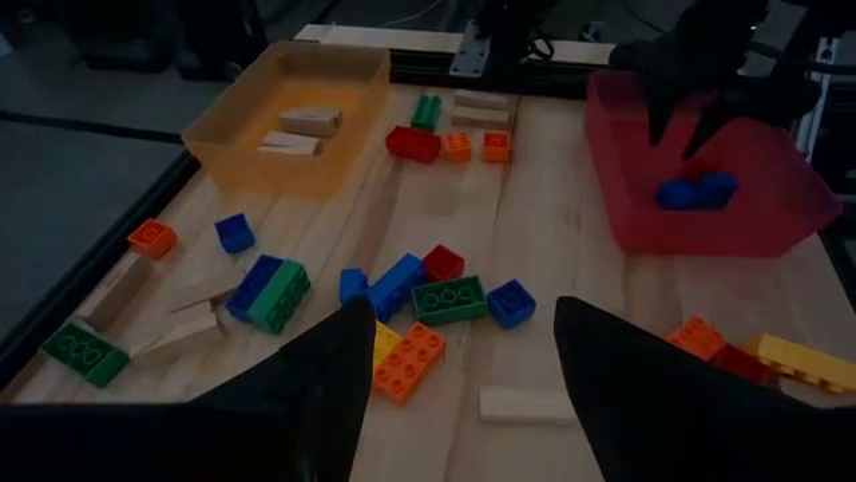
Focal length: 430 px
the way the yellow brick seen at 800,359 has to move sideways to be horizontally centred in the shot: left.
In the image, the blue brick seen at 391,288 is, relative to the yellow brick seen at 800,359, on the left.
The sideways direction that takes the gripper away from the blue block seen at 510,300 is left.
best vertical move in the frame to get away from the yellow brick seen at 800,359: up
